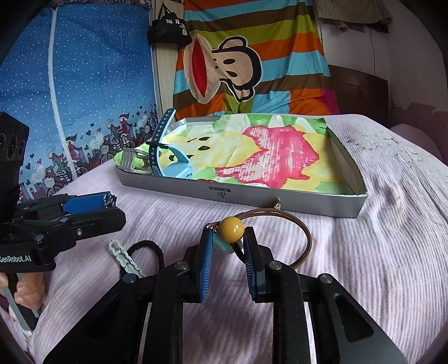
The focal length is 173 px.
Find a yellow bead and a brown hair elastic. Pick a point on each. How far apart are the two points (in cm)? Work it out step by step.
Yellow bead: pixel (231, 229), depth: about 10.9 cm
Brown hair elastic: pixel (305, 238), depth: about 13.6 cm
Difference in the image plane: about 6.9 cm
Depth difference = 13.6 - 10.9 = 2.7 cm
Straight-line distance = sqrt(difference in the image plane^2 + depth difference^2) = sqrt(6.9^2 + 2.7^2) = 7.4 cm
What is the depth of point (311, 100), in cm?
101.5
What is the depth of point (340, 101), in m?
1.083
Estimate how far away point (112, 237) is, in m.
0.159
